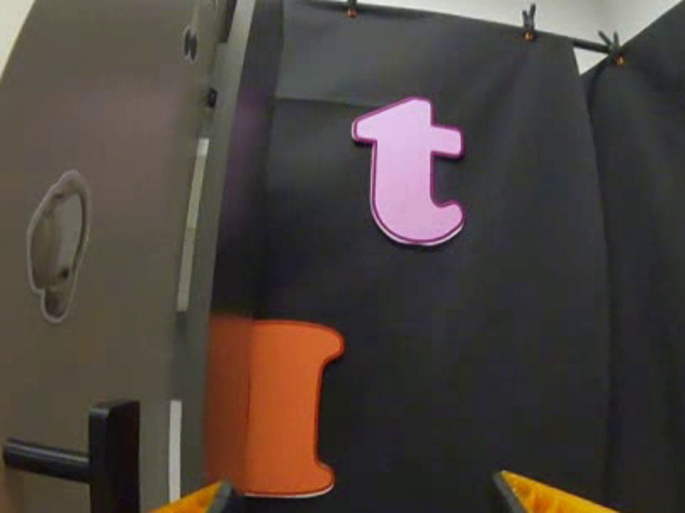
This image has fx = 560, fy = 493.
What's the distance from my viewpoint to the surface at 536,242 (mm)?
=> 806 millimeters
Need the camera-distance difference: the surface at 192,286 minus the dark handle at 79,461. Report lengths in mm.
=> 231 millimeters
What's the range from the camera to the surface at 468,484 (mm)?
=> 715 millimeters
If you measured straight from the dark handle at 79,461 to the surface at 536,242 with a ruler, what would you get (mm)?
=> 783 millimeters
Depth check: which is nearer the camera, the surface at 175,320 or the surface at 242,99?
=> the surface at 175,320
the surface at 383,223 further than 400 millimeters from cam
=> yes
please estimate depth for the surface at 481,276
Report lengths in mm.
=> 797 millimeters
